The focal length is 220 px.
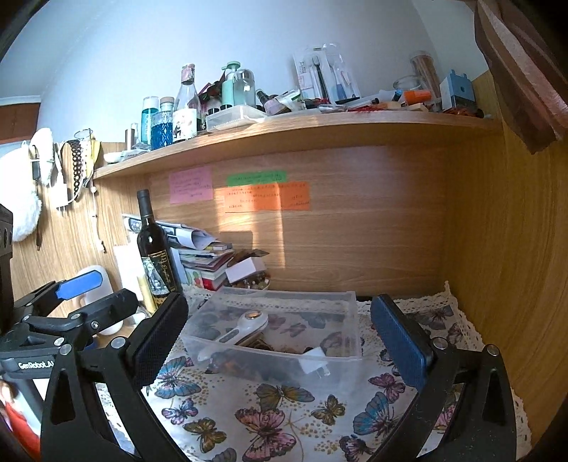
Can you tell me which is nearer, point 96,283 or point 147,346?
point 147,346

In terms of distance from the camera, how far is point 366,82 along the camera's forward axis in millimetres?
368

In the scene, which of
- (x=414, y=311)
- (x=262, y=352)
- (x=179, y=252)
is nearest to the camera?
(x=262, y=352)

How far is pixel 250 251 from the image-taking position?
0.53m

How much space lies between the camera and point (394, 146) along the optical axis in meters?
0.38

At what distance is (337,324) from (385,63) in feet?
1.88

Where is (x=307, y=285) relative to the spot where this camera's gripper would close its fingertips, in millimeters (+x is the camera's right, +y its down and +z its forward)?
(66, 81, 380)

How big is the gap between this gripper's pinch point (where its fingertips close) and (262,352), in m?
0.15

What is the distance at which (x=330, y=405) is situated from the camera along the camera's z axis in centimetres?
21.0

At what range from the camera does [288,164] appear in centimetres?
44.8

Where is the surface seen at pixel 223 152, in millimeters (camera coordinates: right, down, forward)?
(-96, -145, 353)

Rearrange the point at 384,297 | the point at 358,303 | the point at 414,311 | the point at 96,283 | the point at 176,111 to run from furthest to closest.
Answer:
the point at 358,303, the point at 414,311, the point at 176,111, the point at 96,283, the point at 384,297

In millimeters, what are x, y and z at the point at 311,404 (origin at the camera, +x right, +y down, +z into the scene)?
(40, 212, 213)

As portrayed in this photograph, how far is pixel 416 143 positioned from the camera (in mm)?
330

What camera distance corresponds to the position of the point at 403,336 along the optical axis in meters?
0.07

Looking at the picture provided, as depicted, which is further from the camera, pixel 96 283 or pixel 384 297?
pixel 96 283

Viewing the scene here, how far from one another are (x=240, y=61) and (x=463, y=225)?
0.62 meters

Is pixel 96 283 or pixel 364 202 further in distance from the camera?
pixel 364 202

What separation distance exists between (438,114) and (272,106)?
211 mm

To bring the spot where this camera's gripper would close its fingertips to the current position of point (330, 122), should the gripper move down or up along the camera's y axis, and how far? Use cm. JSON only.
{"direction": "up", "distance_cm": 16.2}

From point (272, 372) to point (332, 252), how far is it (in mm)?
296

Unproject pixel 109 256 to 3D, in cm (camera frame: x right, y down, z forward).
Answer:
(-42.0, 5.0, 42.4)

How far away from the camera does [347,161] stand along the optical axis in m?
0.41

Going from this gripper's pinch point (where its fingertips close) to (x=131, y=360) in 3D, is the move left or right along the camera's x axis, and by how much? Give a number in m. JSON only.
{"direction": "left", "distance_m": 0.055}

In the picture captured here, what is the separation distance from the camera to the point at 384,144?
14.70 inches

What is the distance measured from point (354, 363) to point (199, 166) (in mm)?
517

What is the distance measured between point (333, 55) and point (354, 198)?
311 millimetres
